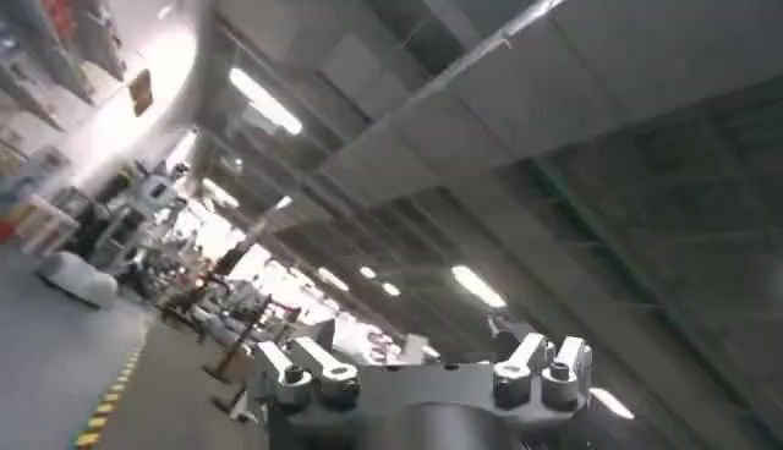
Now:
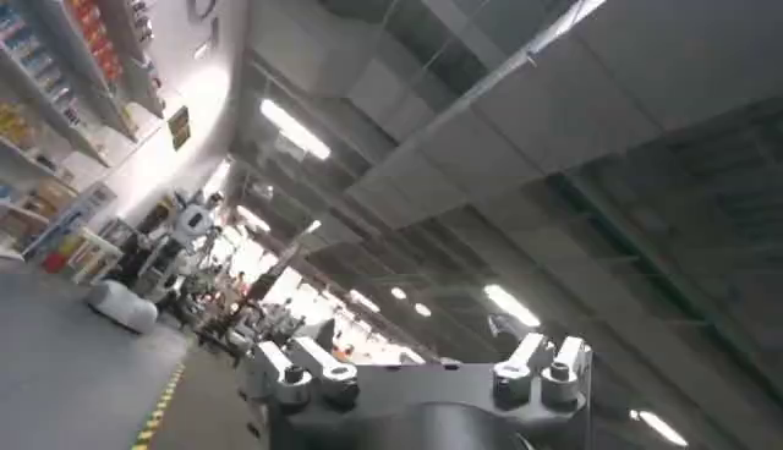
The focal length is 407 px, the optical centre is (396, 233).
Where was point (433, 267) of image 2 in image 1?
[403, 247]
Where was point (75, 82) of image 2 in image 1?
[22, 35]
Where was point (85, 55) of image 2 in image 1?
[34, 4]
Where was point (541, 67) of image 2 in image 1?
[516, 50]
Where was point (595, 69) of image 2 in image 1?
[568, 55]
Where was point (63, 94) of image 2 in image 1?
[8, 47]
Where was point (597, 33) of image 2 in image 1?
[573, 19]
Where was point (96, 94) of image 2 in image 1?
[46, 49]
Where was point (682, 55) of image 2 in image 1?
[651, 47]
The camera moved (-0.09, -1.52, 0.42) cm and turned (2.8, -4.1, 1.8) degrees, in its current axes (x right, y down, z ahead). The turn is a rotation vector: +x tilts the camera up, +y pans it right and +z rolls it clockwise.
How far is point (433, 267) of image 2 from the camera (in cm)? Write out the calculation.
Same point in image 1: (403, 247)
Lens distortion: small
Corrected for the turn = (403, 247) rotated by (-2.8, 4.1, -1.8) degrees = (433, 266)
Shift in y = 266 - 267 = -1 px, too small to triangulate
Estimated depth: about 849.1 cm
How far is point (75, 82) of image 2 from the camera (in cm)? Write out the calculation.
Same point in image 1: (22, 35)
Lens distortion: small
Corrected for the turn = (22, 35) rotated by (-2.8, 4.1, -1.8) degrees = (74, 80)
Shift in y = 80 - 82 = -2 px, too small to triangulate
Estimated depth: about 305.9 cm
